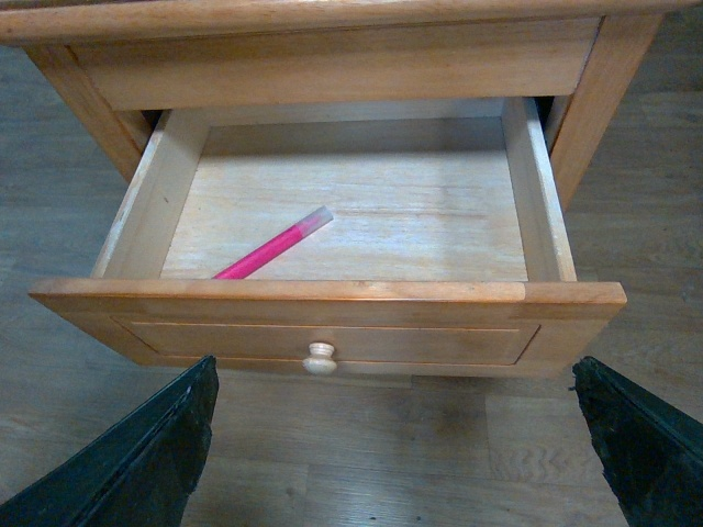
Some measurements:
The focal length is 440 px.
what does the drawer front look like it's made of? The drawer front looks like it's made of wood.
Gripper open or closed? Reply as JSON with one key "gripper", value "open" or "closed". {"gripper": "open"}
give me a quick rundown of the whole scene A light wooden piece of furniture has its drawer pulled out, with a single pink marker-like stick with a clear or pale end lying inside. The drawer has a small round pale knob on its front. Two dark gripper fingers show at the lower corners, over a grey-brown wood-look floor.
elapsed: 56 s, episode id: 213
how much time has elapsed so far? 56 s have elapsed so far.
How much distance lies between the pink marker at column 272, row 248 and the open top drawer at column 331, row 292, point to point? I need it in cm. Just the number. 15.4
